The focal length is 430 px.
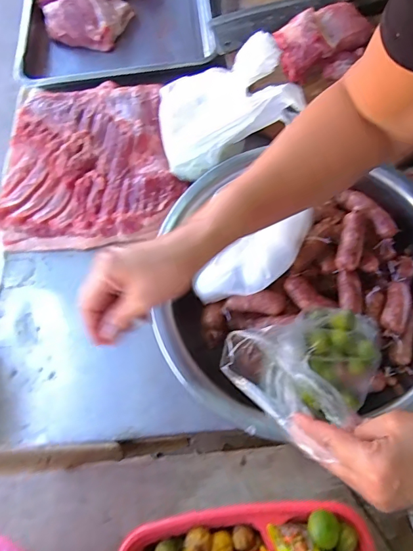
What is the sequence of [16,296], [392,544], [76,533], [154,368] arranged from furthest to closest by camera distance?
[16,296]
[154,368]
[76,533]
[392,544]

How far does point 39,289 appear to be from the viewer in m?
0.69

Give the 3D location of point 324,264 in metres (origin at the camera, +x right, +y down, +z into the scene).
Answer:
(0.159, -0.016, 0.570)

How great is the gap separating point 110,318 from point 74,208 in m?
0.34

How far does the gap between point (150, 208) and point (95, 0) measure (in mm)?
500

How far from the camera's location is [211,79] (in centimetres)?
63.7

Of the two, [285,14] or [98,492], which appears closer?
[98,492]

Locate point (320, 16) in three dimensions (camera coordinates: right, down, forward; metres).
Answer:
(0.180, -0.407, 0.626)

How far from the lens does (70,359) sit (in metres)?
0.65

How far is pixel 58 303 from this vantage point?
26.69 inches

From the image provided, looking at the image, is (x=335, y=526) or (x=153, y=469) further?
(x=153, y=469)

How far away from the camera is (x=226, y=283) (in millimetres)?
564

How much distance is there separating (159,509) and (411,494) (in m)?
0.23

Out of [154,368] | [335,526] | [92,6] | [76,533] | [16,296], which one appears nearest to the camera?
[335,526]

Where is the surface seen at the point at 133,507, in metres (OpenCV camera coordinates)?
(-0.068, 0.219, 0.444)

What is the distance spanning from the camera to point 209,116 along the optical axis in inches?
24.55

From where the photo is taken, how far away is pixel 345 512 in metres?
0.38

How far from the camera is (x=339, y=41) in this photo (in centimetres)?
62.3

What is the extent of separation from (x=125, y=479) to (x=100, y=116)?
1.845 feet

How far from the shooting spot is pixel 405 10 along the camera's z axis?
0.26m

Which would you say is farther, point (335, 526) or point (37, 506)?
point (37, 506)

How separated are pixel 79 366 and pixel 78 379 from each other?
0.02 metres

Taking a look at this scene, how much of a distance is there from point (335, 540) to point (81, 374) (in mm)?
399
